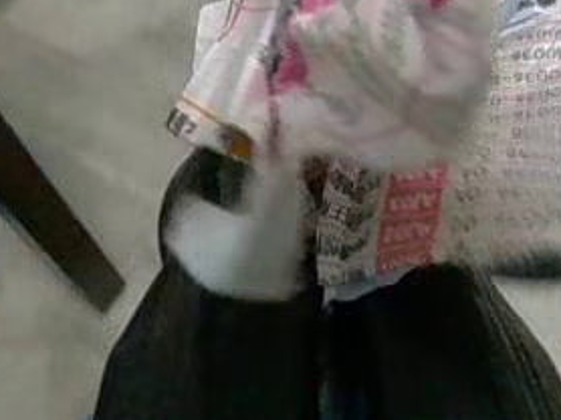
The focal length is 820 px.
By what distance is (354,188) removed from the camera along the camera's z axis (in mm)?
66

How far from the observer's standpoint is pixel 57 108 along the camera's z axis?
86.2 centimetres

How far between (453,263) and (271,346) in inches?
0.66

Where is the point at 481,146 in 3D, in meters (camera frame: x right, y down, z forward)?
(0.016, -0.005, 0.067)

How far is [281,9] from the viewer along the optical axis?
0.068 m

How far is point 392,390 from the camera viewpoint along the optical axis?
0.065 m

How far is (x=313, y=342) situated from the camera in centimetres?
6.7

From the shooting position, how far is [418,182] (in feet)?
0.218

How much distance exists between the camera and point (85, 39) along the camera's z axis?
0.888 m

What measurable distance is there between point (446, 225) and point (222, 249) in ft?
0.059

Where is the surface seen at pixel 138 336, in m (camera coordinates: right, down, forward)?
(-0.011, 0.010, 0.066)

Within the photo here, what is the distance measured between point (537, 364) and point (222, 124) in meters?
0.032

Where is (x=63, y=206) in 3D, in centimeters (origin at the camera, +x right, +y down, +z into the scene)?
(-18.0, -0.3, 67.7)

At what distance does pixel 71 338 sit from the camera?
776 millimetres

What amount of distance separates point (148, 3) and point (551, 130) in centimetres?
87.8

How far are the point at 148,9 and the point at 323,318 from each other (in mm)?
870

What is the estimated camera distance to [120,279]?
78.8cm
